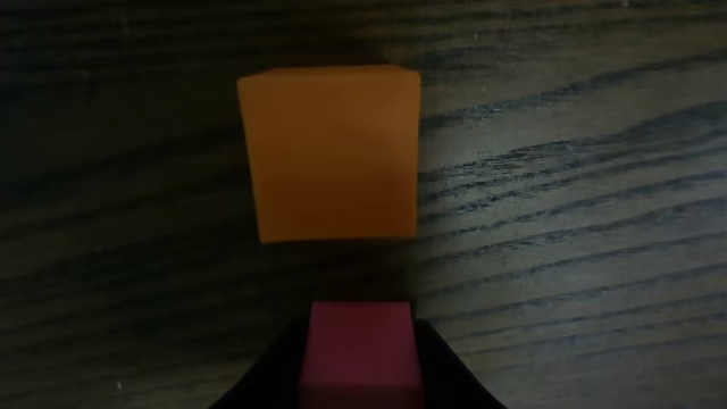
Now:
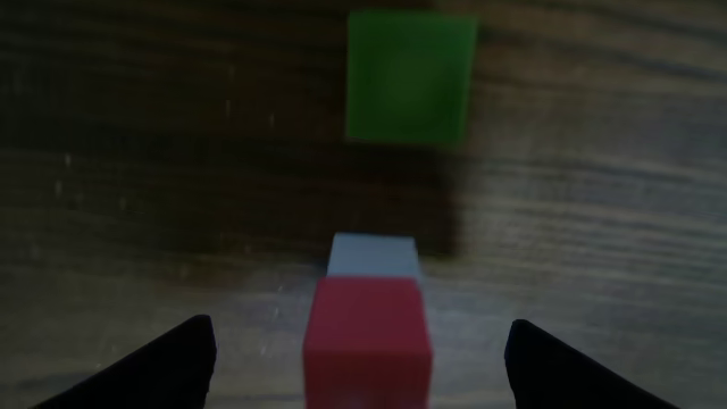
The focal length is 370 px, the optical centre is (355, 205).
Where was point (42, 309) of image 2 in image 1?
out of view
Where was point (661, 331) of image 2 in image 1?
out of view
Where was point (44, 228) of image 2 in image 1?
out of view
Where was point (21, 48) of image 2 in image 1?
out of view
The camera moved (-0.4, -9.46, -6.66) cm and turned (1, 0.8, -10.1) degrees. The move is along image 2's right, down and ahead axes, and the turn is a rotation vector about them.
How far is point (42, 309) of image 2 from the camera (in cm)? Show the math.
In image 1: out of view, so can't triangulate
Estimated depth: about 13.2 cm
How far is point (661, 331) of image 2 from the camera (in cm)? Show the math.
In image 1: out of view, so can't triangulate
Estimated depth: about 13.1 cm
